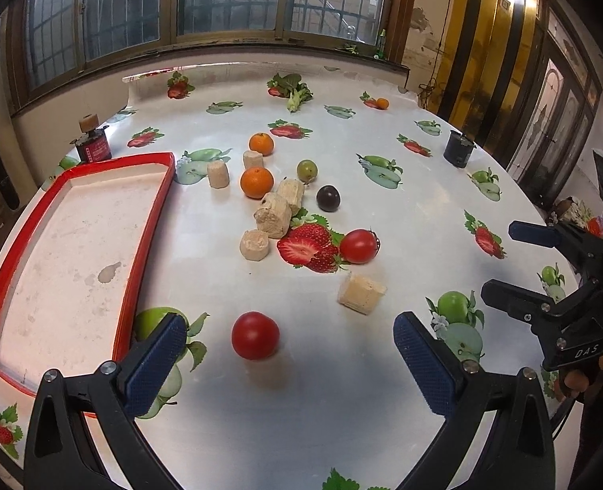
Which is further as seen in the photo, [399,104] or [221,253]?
[399,104]

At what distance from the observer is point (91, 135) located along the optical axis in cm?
25.1

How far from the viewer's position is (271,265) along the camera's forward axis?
0.704ft

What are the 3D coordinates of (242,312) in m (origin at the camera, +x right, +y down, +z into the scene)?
(-0.045, 0.052, 0.182)

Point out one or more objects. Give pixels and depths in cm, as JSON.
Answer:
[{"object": "bench", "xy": [301, 420], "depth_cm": 13.4}]

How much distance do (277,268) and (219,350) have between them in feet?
0.285

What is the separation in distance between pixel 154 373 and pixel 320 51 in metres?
1.462

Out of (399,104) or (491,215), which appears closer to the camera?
(491,215)

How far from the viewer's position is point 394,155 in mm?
398

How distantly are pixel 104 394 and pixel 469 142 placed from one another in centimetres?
61.2

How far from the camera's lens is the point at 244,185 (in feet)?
0.832

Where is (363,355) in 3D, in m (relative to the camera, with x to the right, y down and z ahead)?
(0.048, 0.084, 0.171)

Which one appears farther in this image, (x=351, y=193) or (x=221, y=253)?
(x=351, y=193)

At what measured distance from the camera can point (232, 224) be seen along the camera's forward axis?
9.45 inches

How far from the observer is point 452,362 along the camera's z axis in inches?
2.60

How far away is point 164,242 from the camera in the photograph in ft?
0.701

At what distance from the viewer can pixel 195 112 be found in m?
0.439

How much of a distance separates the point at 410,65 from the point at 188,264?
1.614 meters
